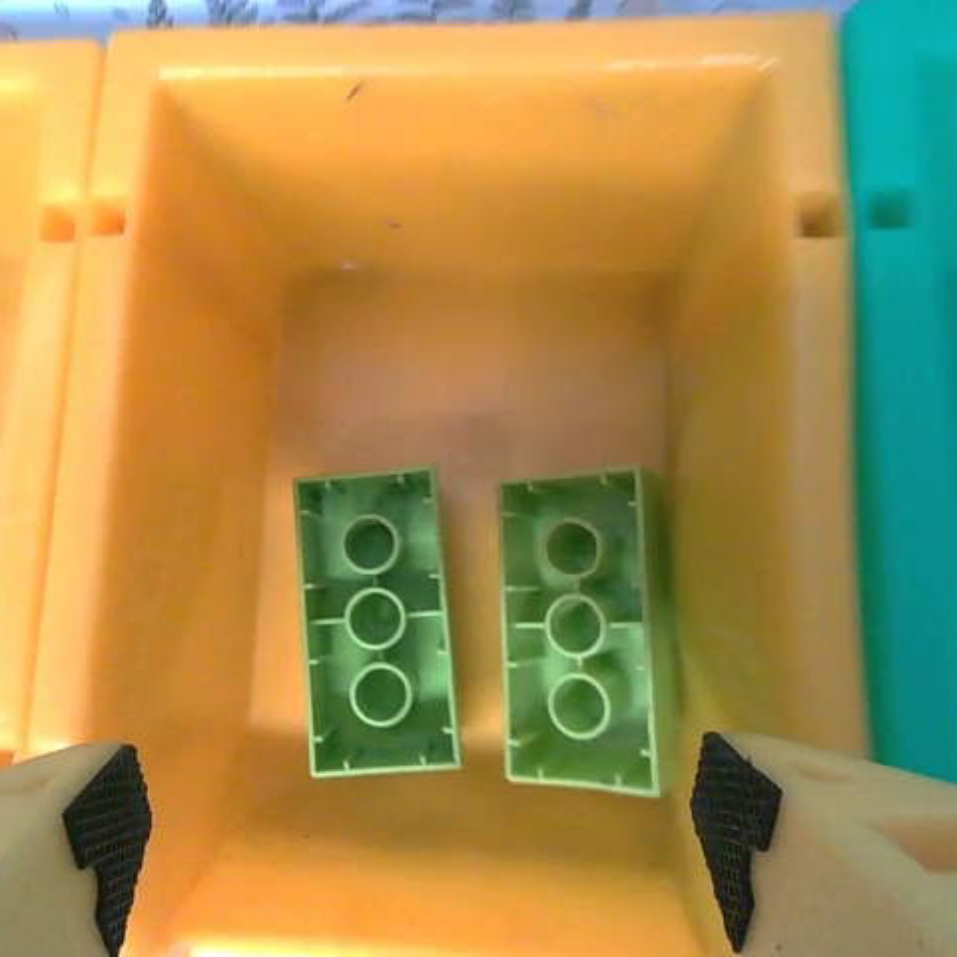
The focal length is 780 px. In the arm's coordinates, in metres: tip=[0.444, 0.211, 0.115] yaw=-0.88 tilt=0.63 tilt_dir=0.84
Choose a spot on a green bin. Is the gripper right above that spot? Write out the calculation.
Green bin: pixel (944, 399)
Spot straight below the gripper: (455, 708)
Gap right in the image ~ 0.075 m
Gap up in the image ~ 0.048 m
Image right, in the arm's axes = (cos(yaw), sin(yaw)) = (cos(-0.88), sin(-0.88)) = (0.637, -0.771)
Image up, in the arm's axes = (-sin(yaw), cos(yaw)) = (0.771, 0.637)
Move = gap right * image right + gap up * image up = 0.075 * (0.637, -0.771) + 0.048 * (0.771, 0.637) = (0.085, -0.027) m
Goal = tip + move = (0.444, 0.211) + (0.085, -0.027) = (0.529, 0.184) m
Distance to move = sqrt(0.085**2 + (-0.027)**2) = 0.089 m
Lined up (within 0.02 m)? 0.089 >= 0.02, so no
